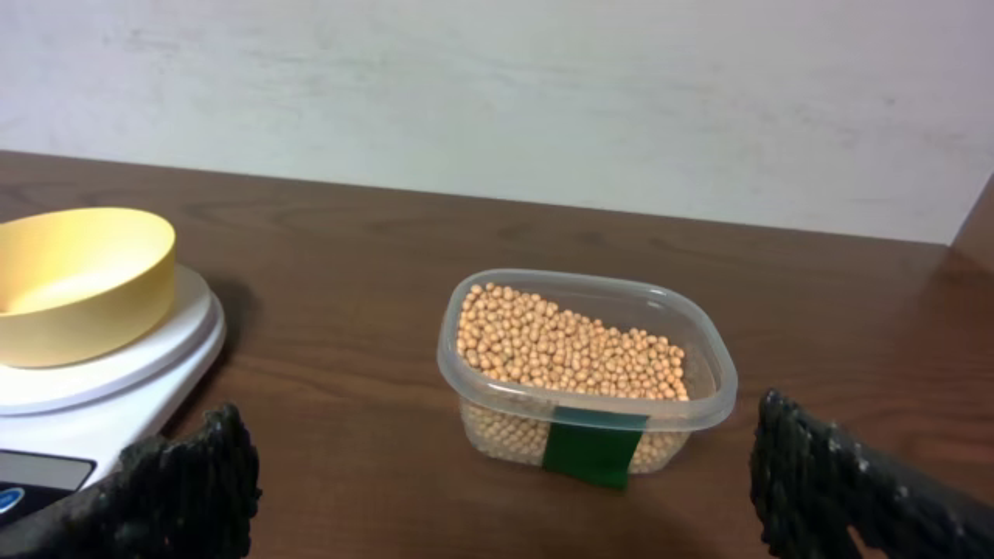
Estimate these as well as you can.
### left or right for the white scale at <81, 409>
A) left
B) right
A)

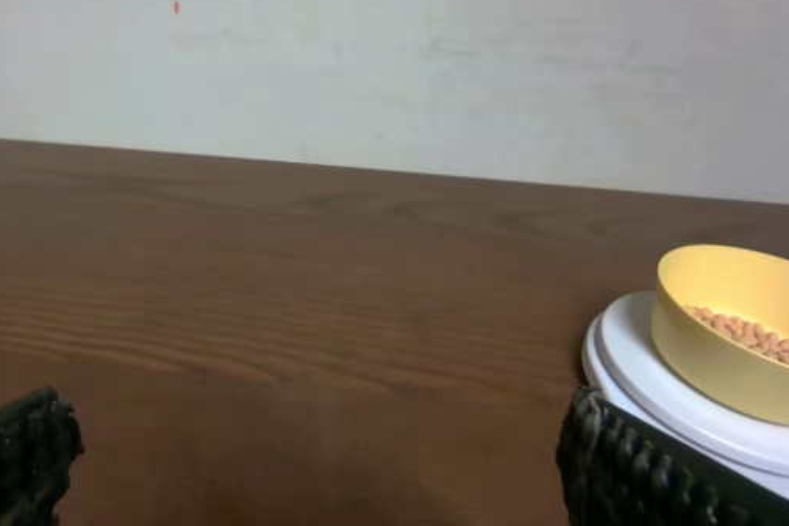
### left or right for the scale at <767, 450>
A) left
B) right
B)

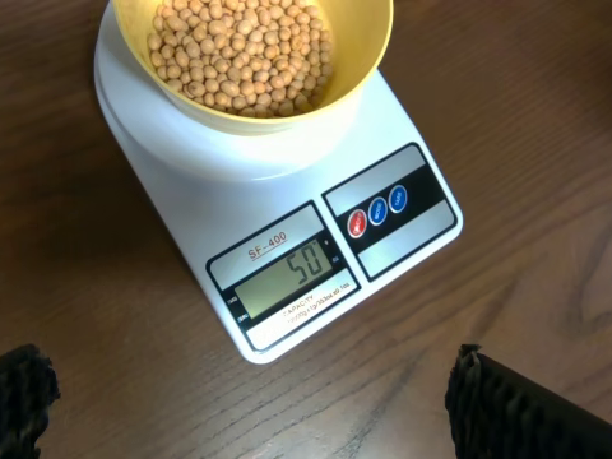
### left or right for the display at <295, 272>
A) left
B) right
B)

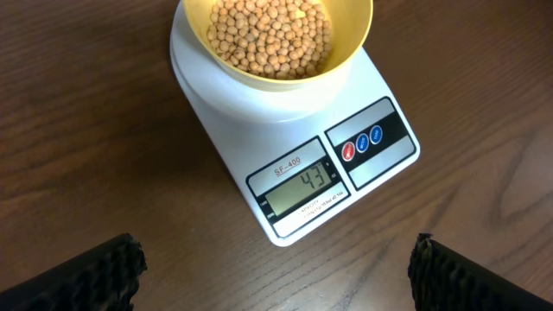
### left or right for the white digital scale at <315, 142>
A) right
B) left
A)

